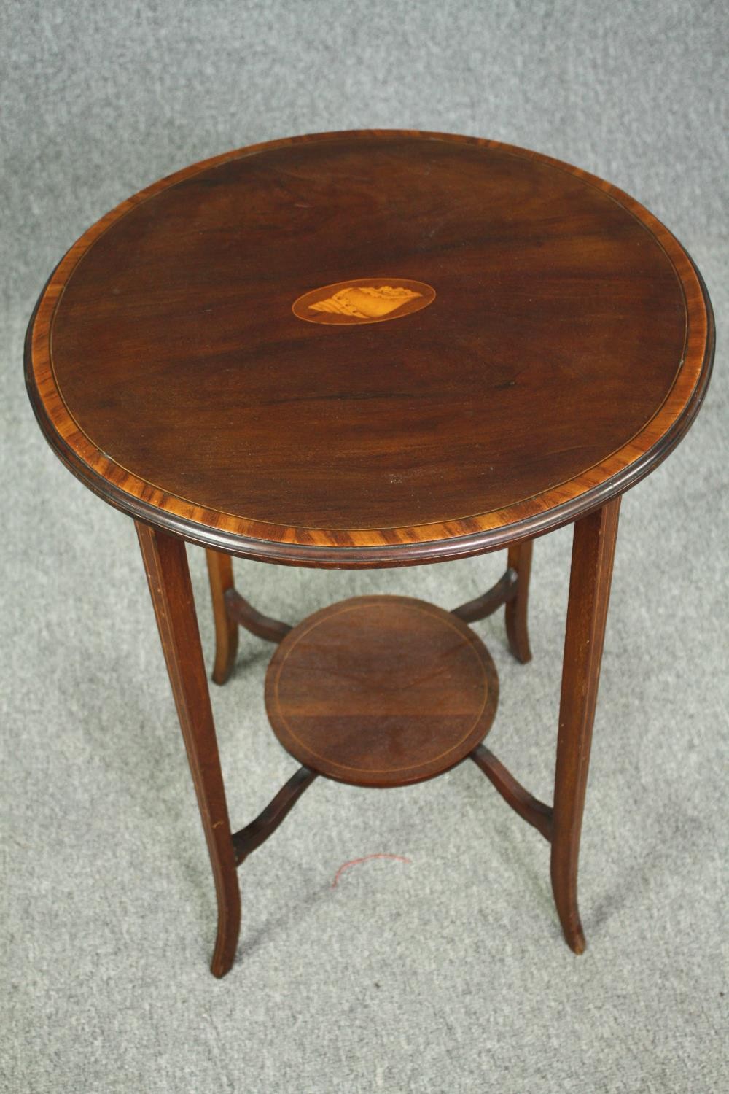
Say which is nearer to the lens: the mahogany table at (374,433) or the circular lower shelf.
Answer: The mahogany table
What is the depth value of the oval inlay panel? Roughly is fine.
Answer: About 1.6 metres
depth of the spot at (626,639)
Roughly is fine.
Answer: About 2.1 metres
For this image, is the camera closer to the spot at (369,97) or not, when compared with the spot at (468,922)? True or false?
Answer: False
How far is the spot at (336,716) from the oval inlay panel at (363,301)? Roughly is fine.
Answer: About 0.5 metres
